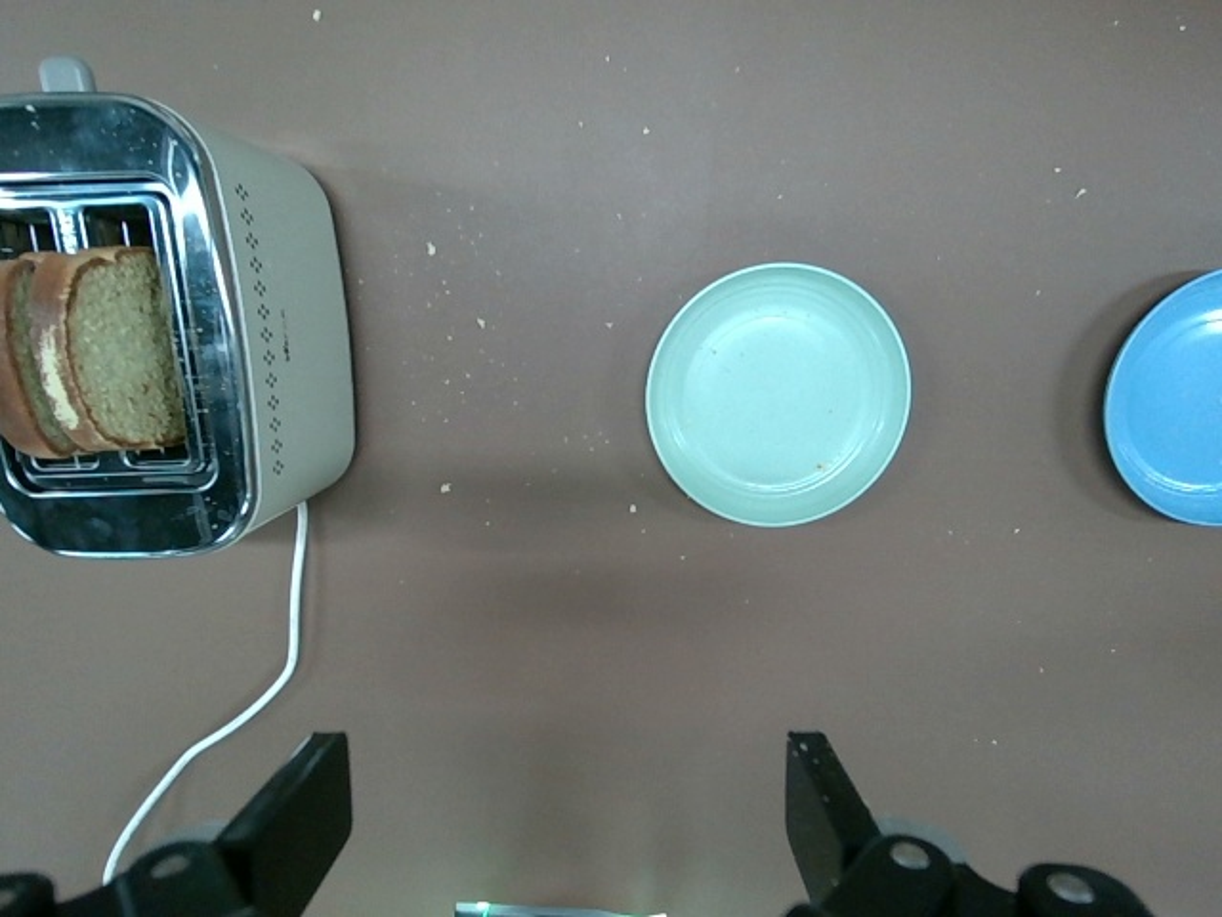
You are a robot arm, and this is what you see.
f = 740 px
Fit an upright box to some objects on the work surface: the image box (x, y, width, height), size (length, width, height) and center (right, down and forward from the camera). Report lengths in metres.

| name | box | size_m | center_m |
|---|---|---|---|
| mint green plate | [645, 264, 266, 263] | [0.193, 0.192, 0.017] | [0.127, -0.045, 0.568] |

